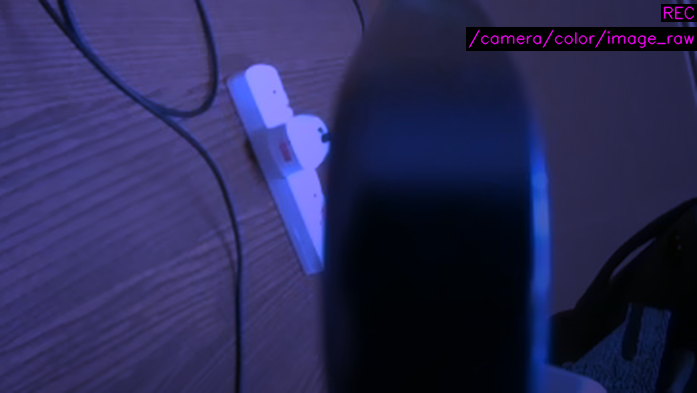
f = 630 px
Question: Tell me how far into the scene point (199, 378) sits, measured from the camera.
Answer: Point (199, 378) sits about 47.2 centimetres away.

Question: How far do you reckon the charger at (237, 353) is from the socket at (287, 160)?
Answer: Approximately 17.9 centimetres.

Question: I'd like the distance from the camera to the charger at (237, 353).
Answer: 51.4 centimetres or so.

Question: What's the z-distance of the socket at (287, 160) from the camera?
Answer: Around 59.1 centimetres.

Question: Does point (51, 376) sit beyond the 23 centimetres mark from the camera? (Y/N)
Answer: Y

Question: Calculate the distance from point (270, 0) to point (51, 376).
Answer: approx 47.9 centimetres

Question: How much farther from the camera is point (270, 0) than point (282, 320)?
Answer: Roughly 14.5 centimetres farther from the camera.

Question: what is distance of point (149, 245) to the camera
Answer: About 46.7 centimetres.

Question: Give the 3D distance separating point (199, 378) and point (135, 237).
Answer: Around 11.2 centimetres, point to point.

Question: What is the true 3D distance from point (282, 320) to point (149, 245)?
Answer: Looks like 15.7 centimetres.

